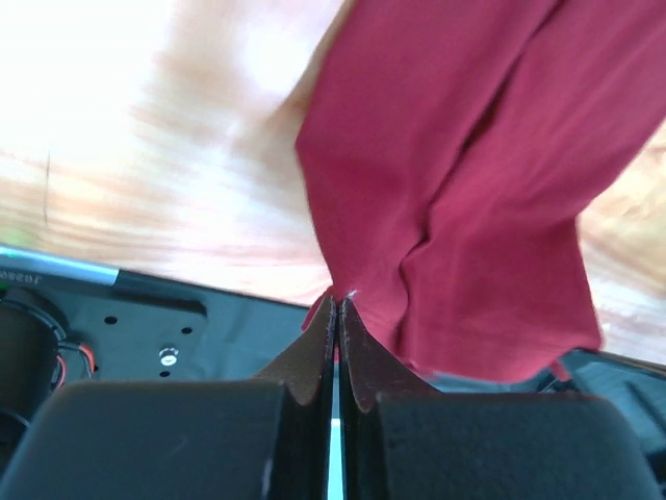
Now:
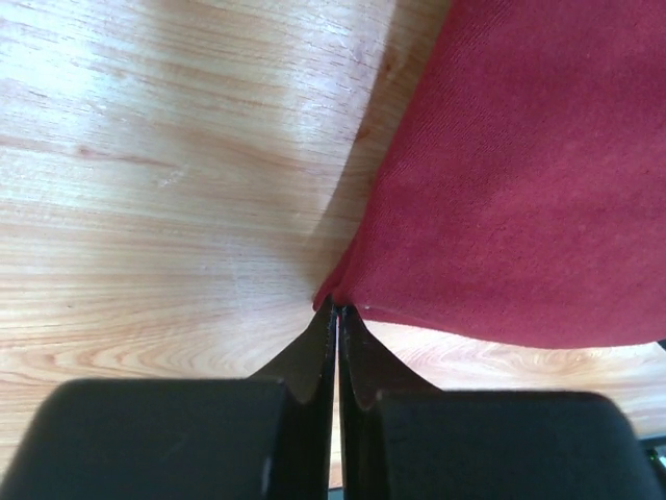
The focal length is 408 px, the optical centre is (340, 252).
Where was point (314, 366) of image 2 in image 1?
on the gripper
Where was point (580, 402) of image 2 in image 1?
on the gripper
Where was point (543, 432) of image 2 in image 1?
on the gripper
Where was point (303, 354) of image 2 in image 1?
on the gripper
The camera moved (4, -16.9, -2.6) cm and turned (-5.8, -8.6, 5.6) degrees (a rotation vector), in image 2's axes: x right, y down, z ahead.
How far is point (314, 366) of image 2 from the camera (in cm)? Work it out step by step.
Match in image 1: it moves with the camera, so can't triangulate
Depth by eye ≈ 8.4 cm
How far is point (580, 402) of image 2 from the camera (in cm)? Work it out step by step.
Match in image 1: it moves with the camera, so can't triangulate
Depth by eye ≈ 3.2 cm
